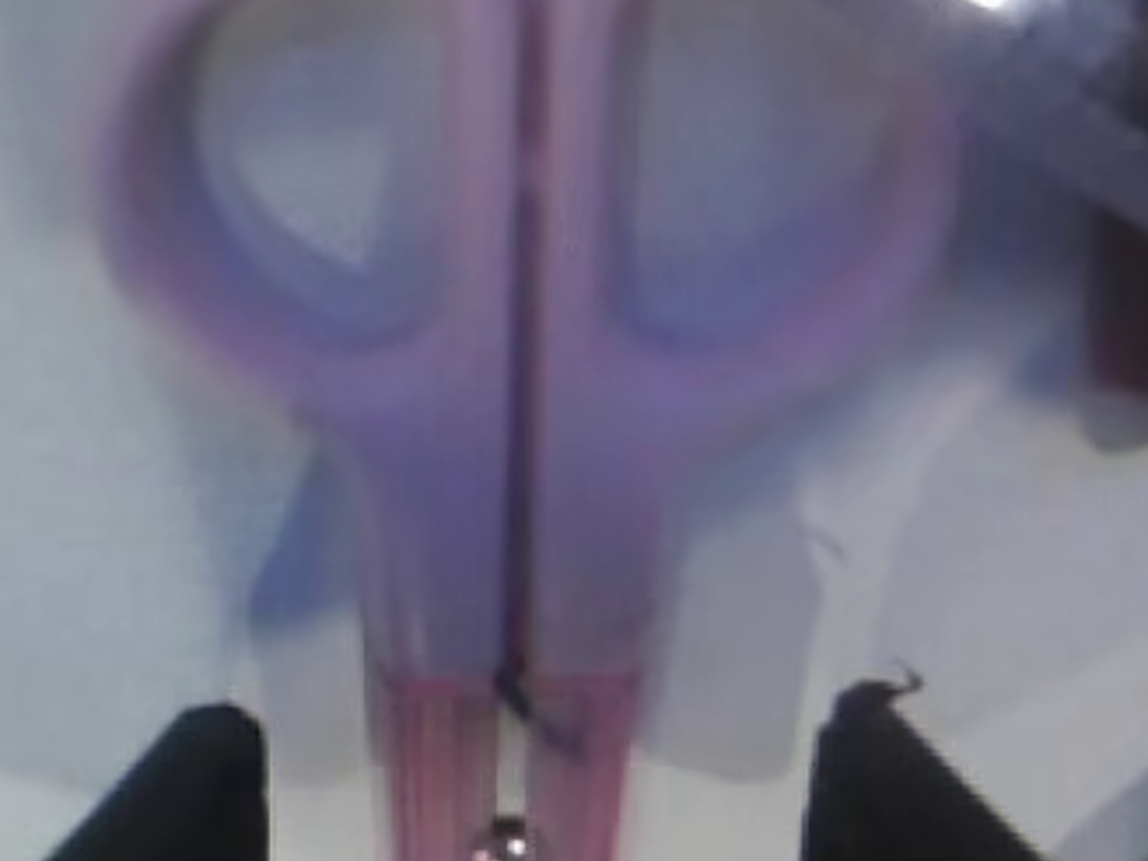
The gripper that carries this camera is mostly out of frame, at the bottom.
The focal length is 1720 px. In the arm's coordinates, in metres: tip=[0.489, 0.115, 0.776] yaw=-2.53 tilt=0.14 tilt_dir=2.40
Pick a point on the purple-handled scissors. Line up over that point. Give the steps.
Purple-handled scissors: at (516, 470)
Going straight down, the gripper lands at: (539, 767)
Gap right in the picture ≈ -0.002 m
Gap up in the picture ≈ 0.025 m
Picture right, in the arm's axes = (cos(yaw), sin(yaw)) = (cos(-2.53), sin(-2.53)) = (-0.819, -0.574)
Picture up, in the arm's axes = (-sin(yaw), cos(yaw)) = (0.574, -0.819)
Move = gap right × picture right + gap up × picture up = -0.002 × (-0.819, -0.574) + 0.025 × (0.574, -0.819) = (0.016, -0.019) m
Goal = tip + move = (0.489, 0.115) + (0.016, -0.019) = (0.505, 0.096) m
Distance to move = √(0.016² + (-0.019)²) = 0.025 m
Lined up before the move (within 0.02 m)? 0.025 ≥ 0.02, so no
